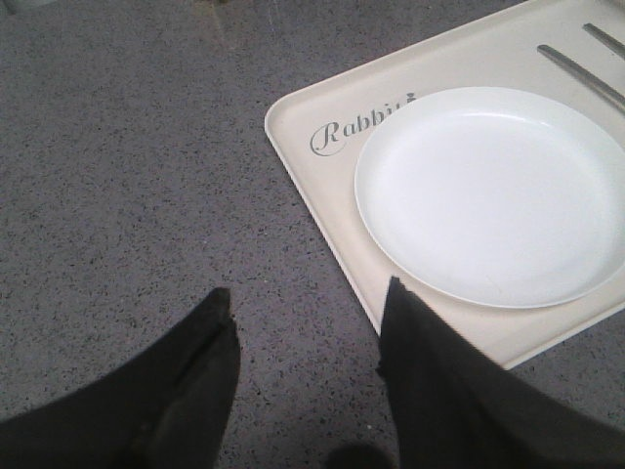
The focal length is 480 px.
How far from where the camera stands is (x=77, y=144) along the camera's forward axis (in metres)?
0.416

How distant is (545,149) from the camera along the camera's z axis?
0.356 m

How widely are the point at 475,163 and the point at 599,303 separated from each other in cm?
12.4

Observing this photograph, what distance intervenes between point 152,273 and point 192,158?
10.5 cm

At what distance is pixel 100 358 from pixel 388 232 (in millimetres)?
203

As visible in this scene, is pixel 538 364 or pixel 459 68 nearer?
pixel 538 364

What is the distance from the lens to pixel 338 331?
0.976 ft

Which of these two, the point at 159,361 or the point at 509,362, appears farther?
the point at 509,362

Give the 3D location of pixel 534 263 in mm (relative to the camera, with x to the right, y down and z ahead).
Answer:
(141, 32, 306)

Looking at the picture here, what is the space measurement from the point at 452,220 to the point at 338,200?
8.2cm

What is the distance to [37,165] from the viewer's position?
1.333 feet

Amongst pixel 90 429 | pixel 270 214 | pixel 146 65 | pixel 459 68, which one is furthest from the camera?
pixel 146 65

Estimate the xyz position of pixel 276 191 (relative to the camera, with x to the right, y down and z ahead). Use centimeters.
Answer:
(-2.8, -1.6, 36.4)

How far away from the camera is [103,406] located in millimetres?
69

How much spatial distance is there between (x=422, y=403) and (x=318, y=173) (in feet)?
0.923

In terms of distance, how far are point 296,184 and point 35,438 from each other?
0.293 metres

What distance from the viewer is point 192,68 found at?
460mm

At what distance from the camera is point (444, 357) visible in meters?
0.087

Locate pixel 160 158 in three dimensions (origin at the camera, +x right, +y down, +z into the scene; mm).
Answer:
(-126, -45, 396)

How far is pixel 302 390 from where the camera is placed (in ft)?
0.919

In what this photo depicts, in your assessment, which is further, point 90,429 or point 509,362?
point 509,362

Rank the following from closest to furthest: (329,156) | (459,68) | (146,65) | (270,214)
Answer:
1. (270,214)
2. (329,156)
3. (459,68)
4. (146,65)

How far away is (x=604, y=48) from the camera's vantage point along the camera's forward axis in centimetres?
41.4
